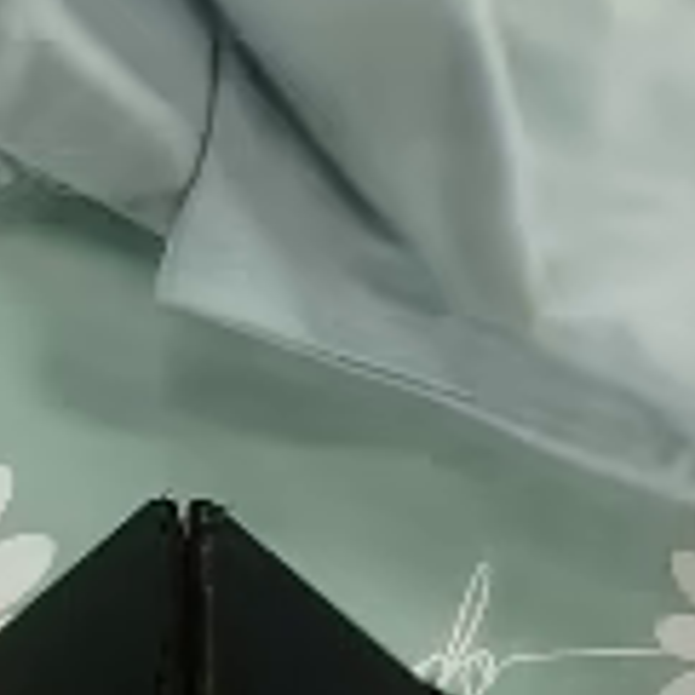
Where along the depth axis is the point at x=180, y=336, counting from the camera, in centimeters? About 32.9 centimeters.
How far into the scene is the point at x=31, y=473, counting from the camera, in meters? 0.305 meters, roughly.
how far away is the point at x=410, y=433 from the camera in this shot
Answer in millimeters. Roughly 370 millimeters from the viewpoint.
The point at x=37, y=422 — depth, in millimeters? Estimated at 306 millimeters.
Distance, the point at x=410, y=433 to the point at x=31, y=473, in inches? Somewhere around 4.3 inches.
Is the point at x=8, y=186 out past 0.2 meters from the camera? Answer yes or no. Yes
